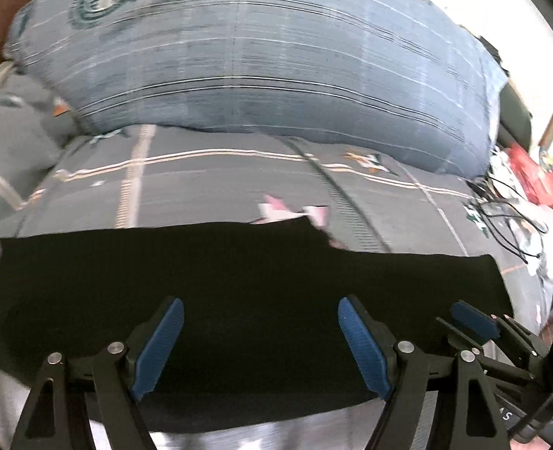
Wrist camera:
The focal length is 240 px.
Work out how far pixel [432, 296] is from the camera's viewpoint.
A. 17.4 cm
B. 5.2 cm
C. 11.6 cm
D. 7.8 cm
Answer: A
distance camera pixel [203, 399]
A. 4.5 cm
B. 9.8 cm
Answer: B
Can you tell me which is farther away, pixel [299, 170] or pixel [174, 423]?
A. pixel [174, 423]
B. pixel [299, 170]
Answer: B
What distance separates pixel [308, 296] from the camera?
A. 15.0 cm
B. 25.2 cm
Answer: A
Has pixel [219, 297] got more than 30 cm of space between it and the camera?
A. No
B. Yes
Answer: A
what is distance between pixel [299, 170] and pixel [203, 399]
A. 48.4 cm
B. 26.7 cm
Answer: B
What's the distance to pixel [142, 105] from the camera position?
A. 45.6 cm
B. 30.0 cm
Answer: B
If you stretched a string from pixel [174, 423] straight to pixel [219, 297], how long would it be?
A. 8.5 cm
B. 18.3 cm
Answer: A
